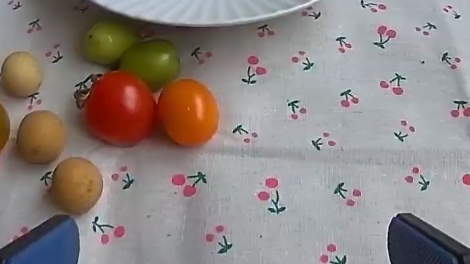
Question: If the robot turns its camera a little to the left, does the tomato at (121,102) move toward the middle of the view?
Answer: yes

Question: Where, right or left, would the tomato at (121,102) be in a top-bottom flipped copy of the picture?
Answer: left

